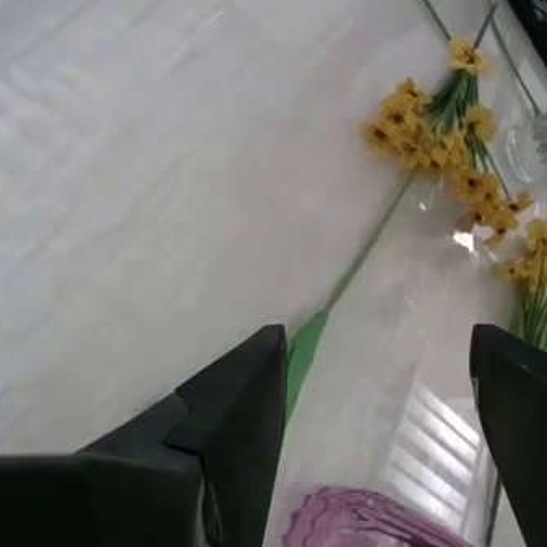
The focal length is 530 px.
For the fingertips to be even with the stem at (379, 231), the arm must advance twenty-nine centimetres.
